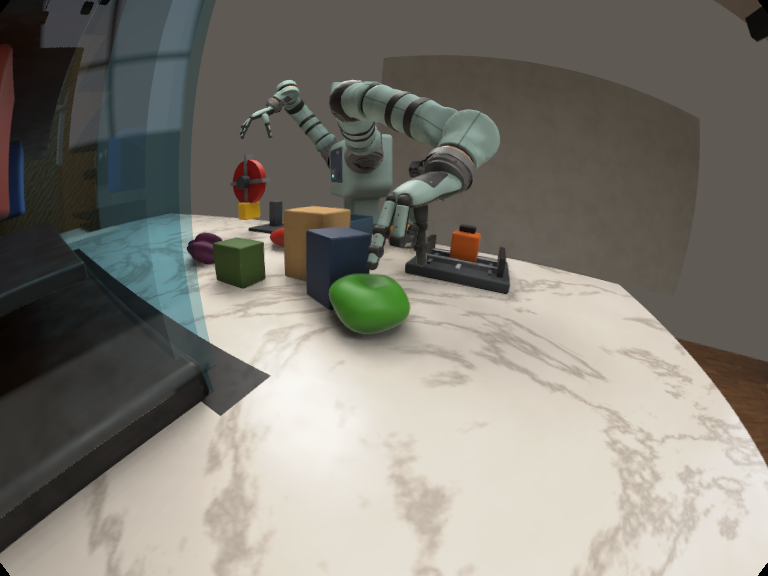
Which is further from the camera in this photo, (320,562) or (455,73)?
(455,73)

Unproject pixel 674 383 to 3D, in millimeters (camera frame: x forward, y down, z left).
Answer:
(198, 114, -348)

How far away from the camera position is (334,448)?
0.15 metres

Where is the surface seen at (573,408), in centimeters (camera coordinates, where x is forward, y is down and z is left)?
(18.9, 10.2, -16.1)

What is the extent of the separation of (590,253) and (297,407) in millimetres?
6035

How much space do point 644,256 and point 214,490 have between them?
667.7cm

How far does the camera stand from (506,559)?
0.09 m

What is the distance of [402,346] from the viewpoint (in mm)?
274

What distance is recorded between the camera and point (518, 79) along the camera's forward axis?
13.128ft

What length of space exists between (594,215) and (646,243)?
137.2cm

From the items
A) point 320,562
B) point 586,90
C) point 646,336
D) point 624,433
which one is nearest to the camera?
point 320,562

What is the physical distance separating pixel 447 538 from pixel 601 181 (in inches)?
238.83

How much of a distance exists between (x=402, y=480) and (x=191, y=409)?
154 mm

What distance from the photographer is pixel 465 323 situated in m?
0.33

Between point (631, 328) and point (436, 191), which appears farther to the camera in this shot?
point (631, 328)

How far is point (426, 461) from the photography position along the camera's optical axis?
0.15 m

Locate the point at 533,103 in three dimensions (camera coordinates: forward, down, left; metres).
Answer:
(4.073, -3.493, -2.831)

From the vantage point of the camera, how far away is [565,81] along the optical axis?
3632 millimetres

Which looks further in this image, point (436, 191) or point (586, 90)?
point (586, 90)

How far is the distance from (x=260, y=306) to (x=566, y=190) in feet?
18.82

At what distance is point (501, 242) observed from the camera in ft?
17.12

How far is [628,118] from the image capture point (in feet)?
10.91

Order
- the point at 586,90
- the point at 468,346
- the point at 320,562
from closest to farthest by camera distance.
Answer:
the point at 320,562
the point at 468,346
the point at 586,90
